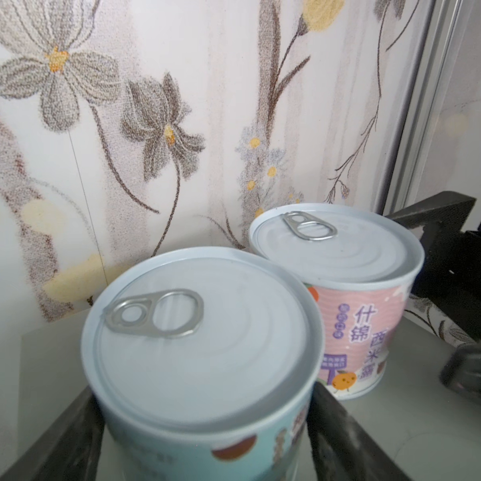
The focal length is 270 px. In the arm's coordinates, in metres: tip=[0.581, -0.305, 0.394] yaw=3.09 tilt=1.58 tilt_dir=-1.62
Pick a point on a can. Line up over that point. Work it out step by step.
Can: at (201, 348)
Going straight down, the gripper lands at: (203, 392)
Offset right in the image ≈ 0.000 m
Offset up in the image ≈ -0.005 m (as if seen from straight overhead; perspective puts the point's pixel above the landing spot)
Image right, in the arm's axes = (cos(yaw), sin(yaw)) = (cos(3.09), sin(3.09)) = (-0.999, 0.052)
Image up, in the arm's axes = (-sin(yaw), cos(yaw)) = (-0.052, -0.999)
Move = offset right · image right + offset up · image up = 0.000 · (-0.999, 0.052) + (-0.005) · (-0.052, -0.999) = (0.000, 0.005) m
New position = tip + move = (0.581, -0.305) + (0.000, 0.005) = (0.581, -0.300) m
Distance to move = √(0.000² + 0.005²) = 0.005 m
Lined up before moving (within 0.02 m)? 0.005 < 0.02, so yes
